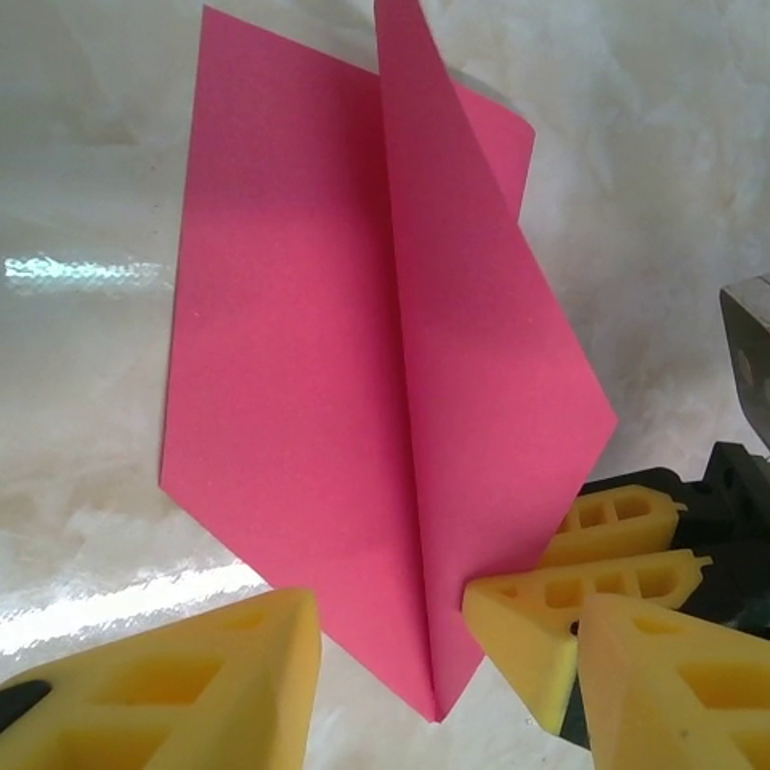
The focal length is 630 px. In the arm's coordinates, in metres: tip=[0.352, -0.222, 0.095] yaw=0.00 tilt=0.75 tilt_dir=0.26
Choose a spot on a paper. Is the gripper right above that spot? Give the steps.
Paper: at (360, 401)
Going straight down, the gripper lands at: (228, 464)
Offset right in the picture ≈ 0.037 m
Offset up in the picture ≈ 0.009 m
Picture right, in the arm's axes = (cos(yaw), sin(yaw)) = (cos(0.00), sin(0.00)) = (1.000, 0.000)
Picture up, in the arm's axes = (-sin(yaw), cos(yaw)) = (0.000, 1.000)
Move = offset right × picture right + offset up × picture up = 0.037 × (1.000, 0.000) + 0.009 × (0.000, 1.000) = (0.037, 0.009) m
New position = tip + move = (0.352, -0.222) + (0.037, 0.009) = (0.389, -0.213) m
Distance to move = √(0.037² + 0.009²) = 0.038 m
Lined up (within 0.02 m)? 0.038 ≥ 0.02, so no
